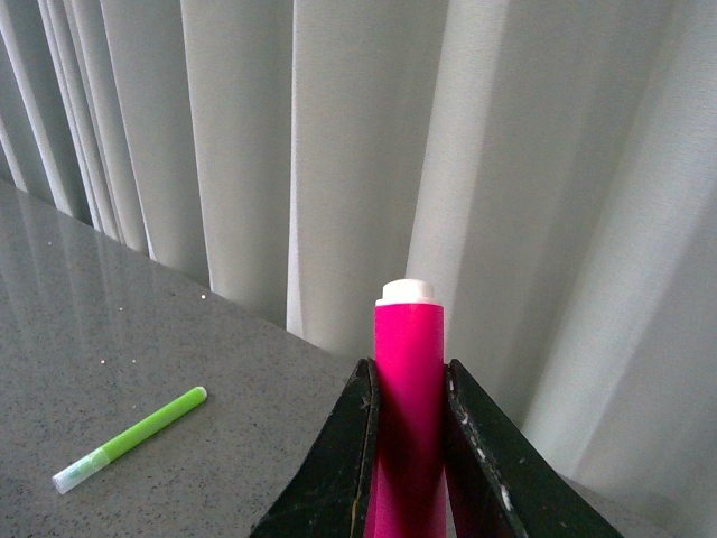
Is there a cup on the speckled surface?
No, there is no cup on the surface.
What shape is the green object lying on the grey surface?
A long, thin cylinder
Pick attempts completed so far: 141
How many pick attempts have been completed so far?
So far, 141 pick attempts have been completed.
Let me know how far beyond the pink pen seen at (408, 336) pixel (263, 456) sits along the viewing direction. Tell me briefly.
Pixel (263, 456) is farther by 0.288 metres.
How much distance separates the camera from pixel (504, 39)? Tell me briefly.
Estimated at 0.289 metres.
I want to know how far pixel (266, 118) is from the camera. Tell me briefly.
Maybe 0.468 metres.
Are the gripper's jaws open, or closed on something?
The gripper is closed on a bright pink object.
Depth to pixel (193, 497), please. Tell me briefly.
That's 0.340 metres.
